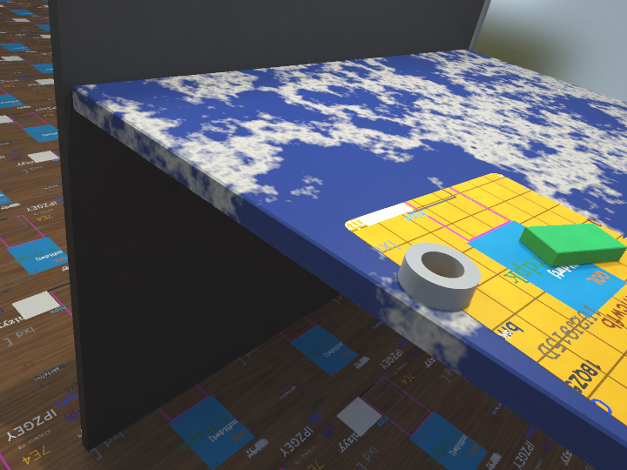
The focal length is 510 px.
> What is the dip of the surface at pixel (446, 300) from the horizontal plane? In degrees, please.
90°
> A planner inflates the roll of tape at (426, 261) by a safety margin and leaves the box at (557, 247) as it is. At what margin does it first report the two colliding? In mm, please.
97 mm
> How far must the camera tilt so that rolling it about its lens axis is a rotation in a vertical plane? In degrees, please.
32°
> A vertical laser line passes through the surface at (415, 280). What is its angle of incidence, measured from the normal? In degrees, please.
90°
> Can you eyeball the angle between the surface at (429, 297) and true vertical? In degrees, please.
0°
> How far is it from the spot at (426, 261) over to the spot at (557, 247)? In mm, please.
131 mm
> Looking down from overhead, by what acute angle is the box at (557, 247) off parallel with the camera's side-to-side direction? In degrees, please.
21°
